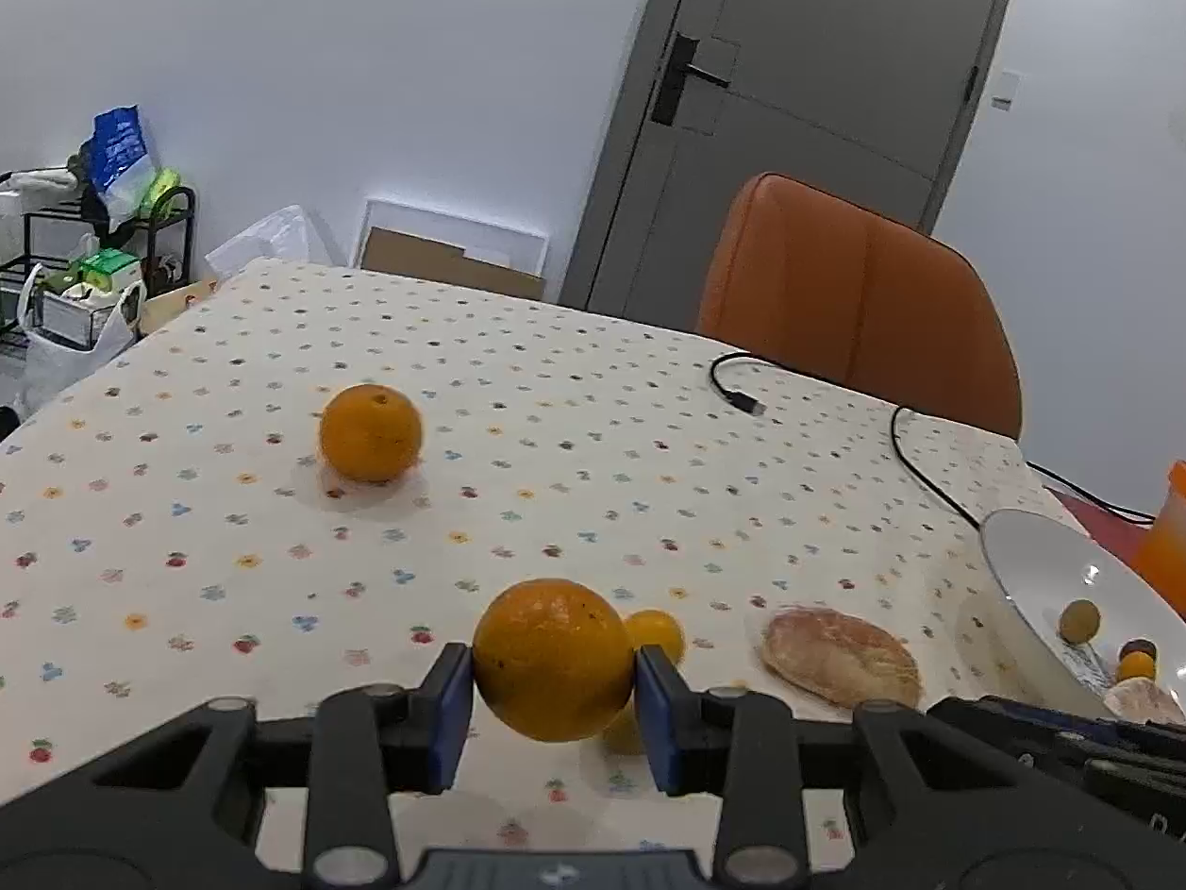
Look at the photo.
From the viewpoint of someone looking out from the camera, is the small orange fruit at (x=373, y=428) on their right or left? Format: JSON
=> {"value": "left"}
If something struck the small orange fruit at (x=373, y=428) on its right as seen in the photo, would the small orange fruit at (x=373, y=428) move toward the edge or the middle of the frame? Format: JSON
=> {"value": "the edge"}
